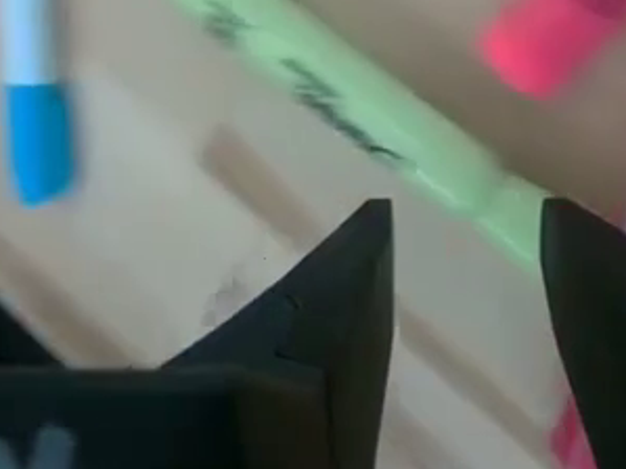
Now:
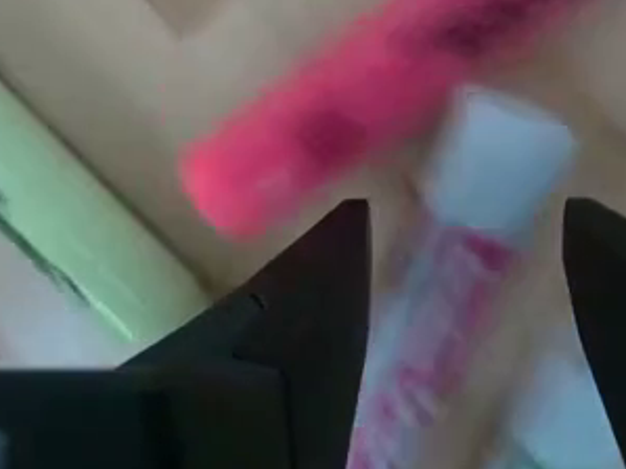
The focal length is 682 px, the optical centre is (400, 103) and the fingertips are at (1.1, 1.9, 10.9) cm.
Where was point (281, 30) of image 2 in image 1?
out of view
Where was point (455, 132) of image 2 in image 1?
out of view
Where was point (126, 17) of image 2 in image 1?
out of view
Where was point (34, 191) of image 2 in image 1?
[358, 88]
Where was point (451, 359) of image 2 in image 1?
out of view
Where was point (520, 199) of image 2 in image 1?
out of view
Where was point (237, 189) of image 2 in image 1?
[534, 57]
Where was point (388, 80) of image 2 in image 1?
out of view
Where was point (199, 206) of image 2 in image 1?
[502, 76]
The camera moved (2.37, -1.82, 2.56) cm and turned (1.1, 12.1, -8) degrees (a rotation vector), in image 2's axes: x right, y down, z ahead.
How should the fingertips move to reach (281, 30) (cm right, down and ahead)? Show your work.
Match in image 1: out of view, so can't triangulate
Depth by eye ~ 11.7 cm
Right of the camera = (x - centre x) * depth / focal length = (281 - 400) * 11.7 / 682 = -2.0 cm
Down from the camera = (y - centre y) * depth / focal length = (30 - 103) * 11.7 / 682 = -1.3 cm
From the fingertips = (right, down, depth) - fingertips = (-2.0, -1.3, 11.7) - (1.1, 1.9, 10.9) = (-3.1, -3.2, 0.8) cm
Is that point where the fingertips would close? no
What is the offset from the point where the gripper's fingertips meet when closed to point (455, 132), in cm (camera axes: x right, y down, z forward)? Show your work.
Match in image 1: out of view, so can't triangulate
Depth by eye ~ 10.1 cm
Right of the camera = (x - centre x) * depth / focal length = (455 - 400) * 10.1 / 682 = 0.8 cm
Down from the camera = (y - centre y) * depth / focal length = (132 - 103) * 10.1 / 682 = 0.4 cm
From the fingertips = (right, down, depth) - fingertips = (0.8, 0.4, 10.1) - (1.1, 1.9, 10.9) = (-0.3, -1.5, -0.8) cm
Is that point where the fingertips would close? maybe
